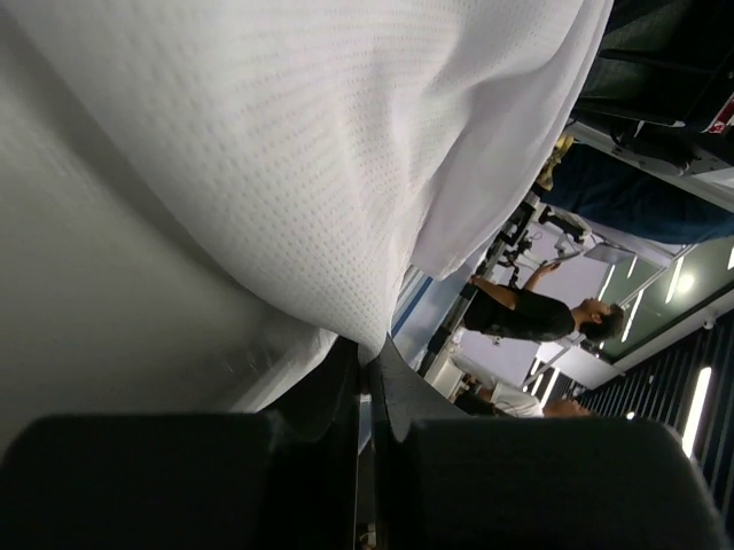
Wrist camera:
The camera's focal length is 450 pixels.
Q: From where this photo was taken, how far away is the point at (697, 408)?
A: 362.8 cm
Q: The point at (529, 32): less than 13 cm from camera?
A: yes
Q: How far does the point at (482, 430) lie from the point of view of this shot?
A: 3.3 cm
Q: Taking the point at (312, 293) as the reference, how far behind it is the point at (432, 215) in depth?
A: 7.1 cm
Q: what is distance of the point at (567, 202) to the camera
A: 170.3 cm
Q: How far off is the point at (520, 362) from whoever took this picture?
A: 413.8 cm
